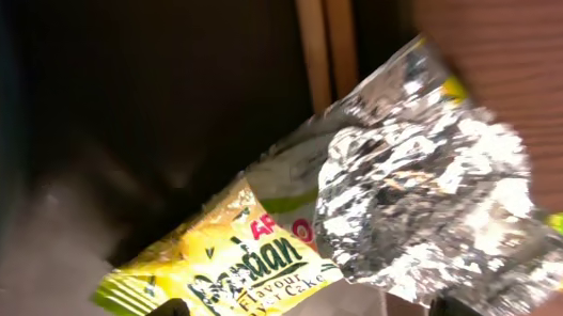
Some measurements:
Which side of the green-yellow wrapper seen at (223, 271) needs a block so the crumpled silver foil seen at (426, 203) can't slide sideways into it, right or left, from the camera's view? right
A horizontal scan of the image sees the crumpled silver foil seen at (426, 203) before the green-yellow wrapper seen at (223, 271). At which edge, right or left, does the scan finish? left
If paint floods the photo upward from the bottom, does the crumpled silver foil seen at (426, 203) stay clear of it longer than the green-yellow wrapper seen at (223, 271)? yes
